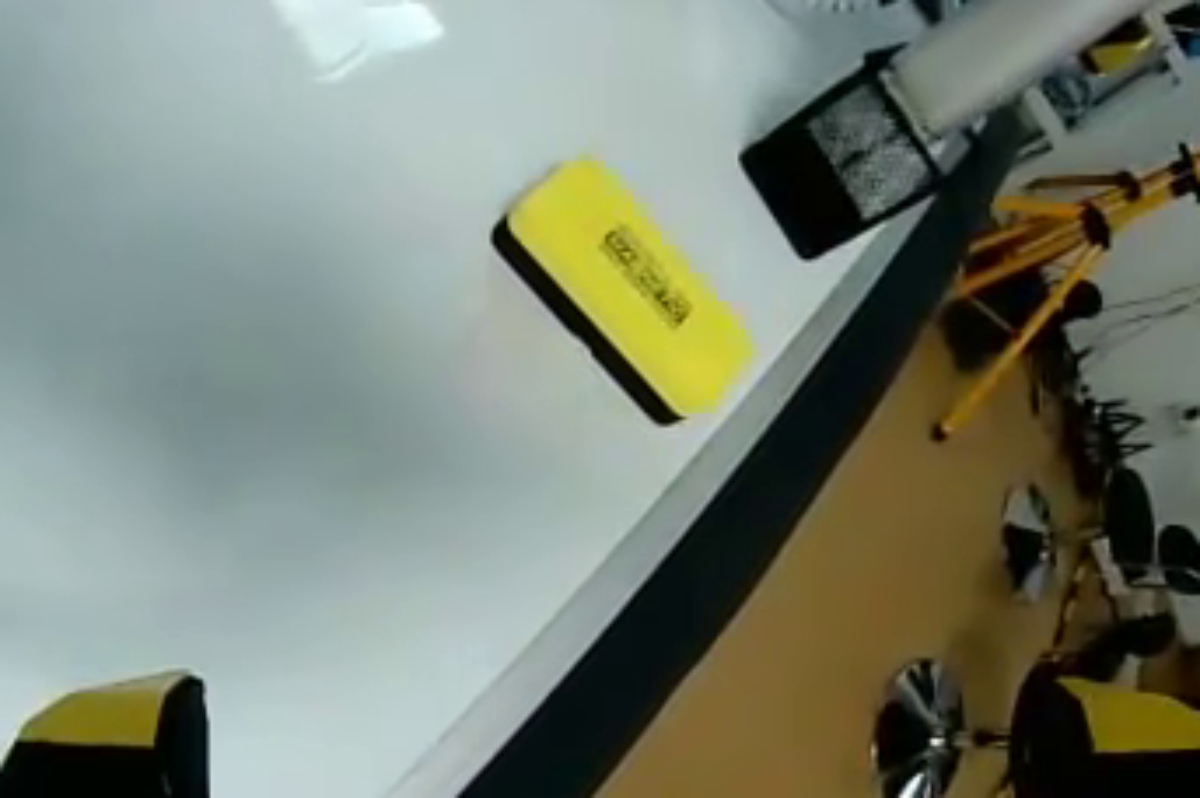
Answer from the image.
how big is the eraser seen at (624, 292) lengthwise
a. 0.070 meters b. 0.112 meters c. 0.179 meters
b
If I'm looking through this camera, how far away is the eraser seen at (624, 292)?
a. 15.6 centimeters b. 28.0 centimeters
b
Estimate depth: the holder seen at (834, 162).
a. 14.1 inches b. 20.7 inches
a
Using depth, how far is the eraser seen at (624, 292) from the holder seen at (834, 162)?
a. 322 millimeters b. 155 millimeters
b
